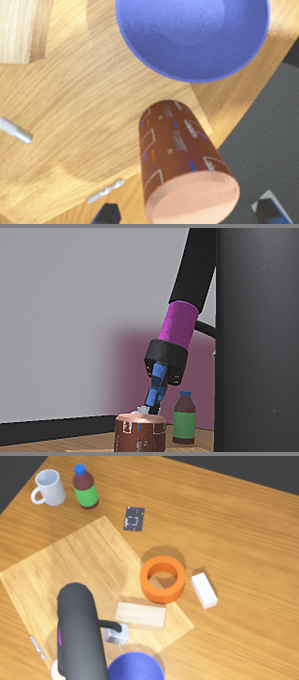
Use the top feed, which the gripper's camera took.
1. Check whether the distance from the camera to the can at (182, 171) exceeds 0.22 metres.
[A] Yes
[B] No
[B] No
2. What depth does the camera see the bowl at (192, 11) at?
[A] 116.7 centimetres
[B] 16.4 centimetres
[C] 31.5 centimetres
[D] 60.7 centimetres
[B] 16.4 centimetres
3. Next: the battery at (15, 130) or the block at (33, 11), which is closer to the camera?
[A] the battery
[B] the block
[B] the block
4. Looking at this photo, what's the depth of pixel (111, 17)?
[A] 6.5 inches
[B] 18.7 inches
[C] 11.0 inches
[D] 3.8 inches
[A] 6.5 inches
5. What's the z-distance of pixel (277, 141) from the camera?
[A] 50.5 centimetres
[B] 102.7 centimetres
[B] 102.7 centimetres
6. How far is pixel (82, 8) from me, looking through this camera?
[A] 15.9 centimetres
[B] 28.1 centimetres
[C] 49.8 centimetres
[A] 15.9 centimetres
